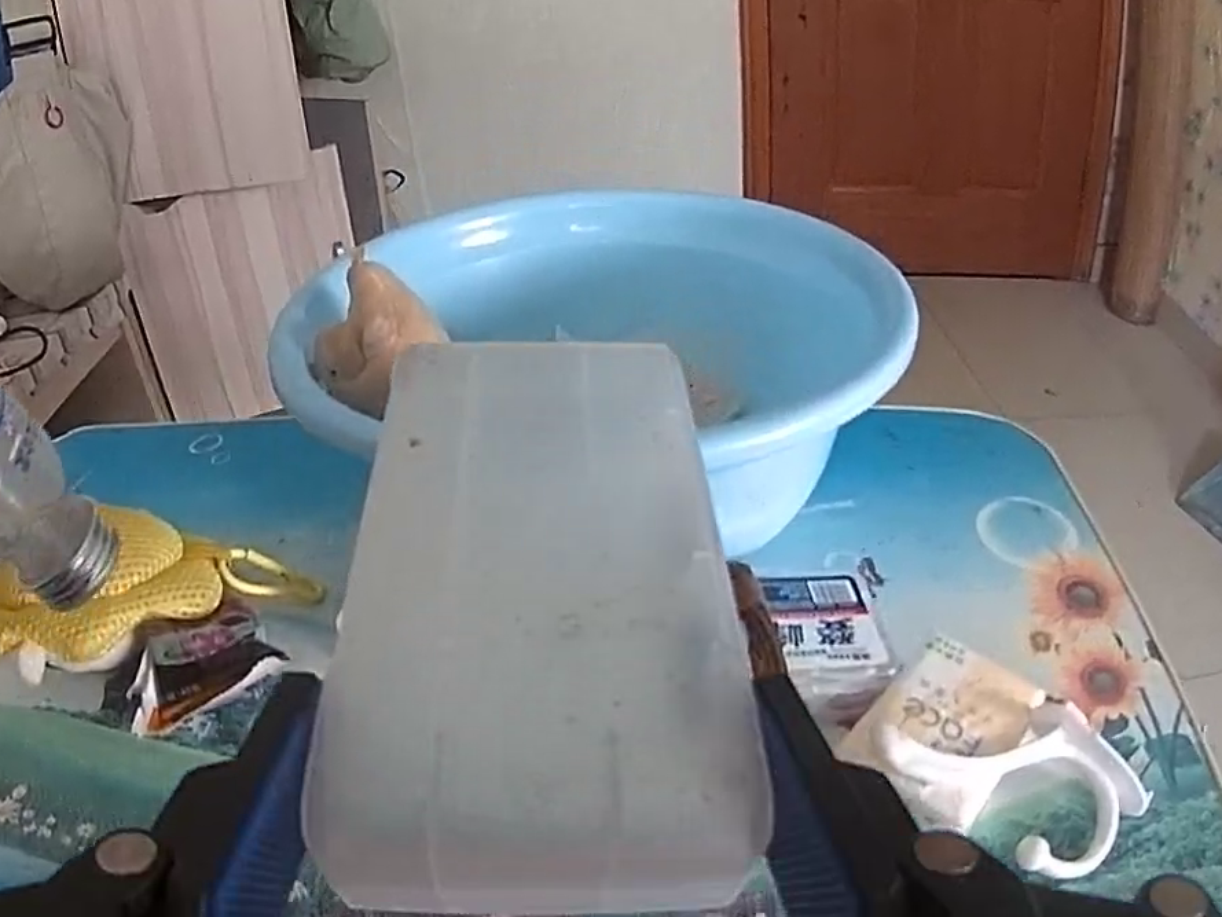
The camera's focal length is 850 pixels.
Horizontally in the image, the blue basin at pixel 770,304 is, relative to the frosted plastic case at pixel 542,726, to the right.
the depth move for the frosted plastic case at pixel 542,726 to reach the blue basin at pixel 770,304, relative to the camera, is farther
In image terms, the vertical direction the frosted plastic case at pixel 542,726 must move to reach the blue basin at pixel 770,304 is up.
